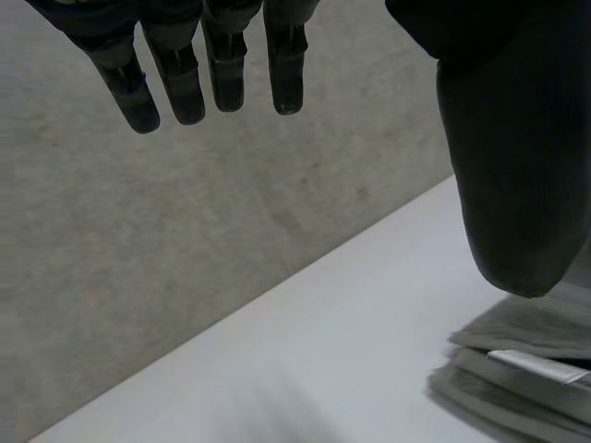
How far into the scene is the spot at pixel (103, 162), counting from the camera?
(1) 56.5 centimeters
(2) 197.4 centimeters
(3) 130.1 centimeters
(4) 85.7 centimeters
1
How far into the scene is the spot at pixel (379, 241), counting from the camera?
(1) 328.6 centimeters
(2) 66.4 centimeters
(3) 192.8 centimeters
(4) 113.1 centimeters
2
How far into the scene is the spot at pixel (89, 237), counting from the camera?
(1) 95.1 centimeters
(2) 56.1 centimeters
2
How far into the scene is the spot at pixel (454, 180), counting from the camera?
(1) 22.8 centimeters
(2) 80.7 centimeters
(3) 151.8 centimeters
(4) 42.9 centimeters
2
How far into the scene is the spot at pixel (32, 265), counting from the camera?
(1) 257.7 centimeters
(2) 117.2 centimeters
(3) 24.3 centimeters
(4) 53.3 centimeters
4
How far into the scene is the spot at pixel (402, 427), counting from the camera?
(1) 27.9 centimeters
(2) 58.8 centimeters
1
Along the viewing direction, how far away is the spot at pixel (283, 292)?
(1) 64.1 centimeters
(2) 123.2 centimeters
1
